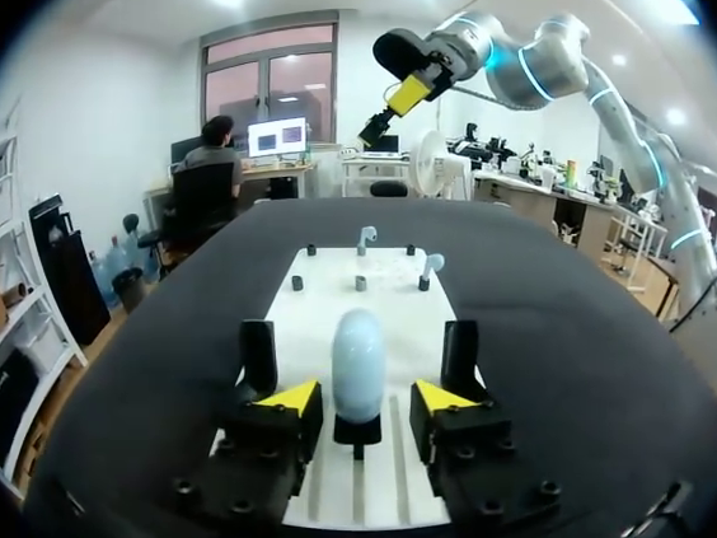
Prompt: Report the depth value at the white board at (327, 289).
Response: 0.253 meters

Prompt: Can you tell how far the surface at (482, 477) is from the camera?
Response: 0.047 meters

Prompt: Figure out whether the surface at (539, 260) or the surface at (169, 103) is nearer the camera.
Response: the surface at (539, 260)

